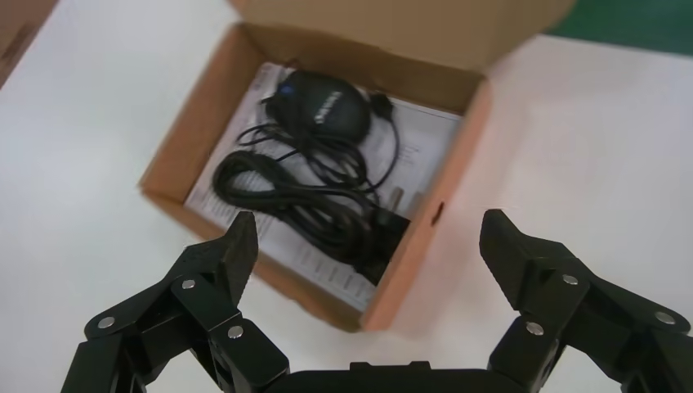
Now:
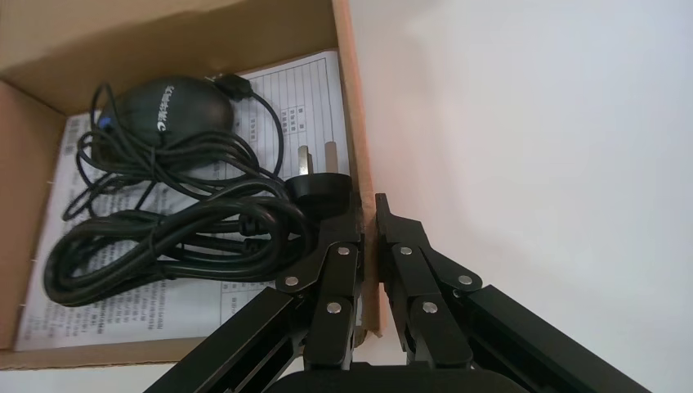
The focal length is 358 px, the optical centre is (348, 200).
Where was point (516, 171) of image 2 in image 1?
[666, 255]
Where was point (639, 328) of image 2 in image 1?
out of view
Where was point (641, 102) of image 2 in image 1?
out of view
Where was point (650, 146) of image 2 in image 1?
out of view
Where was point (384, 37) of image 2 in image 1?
[541, 106]
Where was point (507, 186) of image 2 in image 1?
[655, 267]
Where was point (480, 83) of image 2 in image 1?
[637, 165]
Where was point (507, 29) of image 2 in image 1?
[672, 117]
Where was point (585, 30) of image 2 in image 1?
out of view
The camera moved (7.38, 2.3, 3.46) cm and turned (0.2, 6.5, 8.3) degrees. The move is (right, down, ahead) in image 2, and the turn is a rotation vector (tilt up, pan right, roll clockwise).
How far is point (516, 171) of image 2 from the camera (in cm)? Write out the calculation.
Same point in image 1: (666, 255)
Lens distortion: small
Corrected for the turn = (666, 255) rotated by (-0.2, -6.5, -8.3) degrees = (604, 212)
Disparity in x = 604 − 516 = 88 px
Pixels from centre = 604 − 348 = 256 px
Depth = (focal length × move right − pixels from centre × move ahead) ÷ disparity = (358 × 7.38 − 256 × 3.46) ÷ 88 = (2642.04 − 885.76) ÷ 88 = 1756.28 ÷ 88 = 20.0 cm
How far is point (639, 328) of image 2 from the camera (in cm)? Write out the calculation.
Same point in image 1: out of view, so can't triangulate
Depth by eye ≈ 16.4 cm
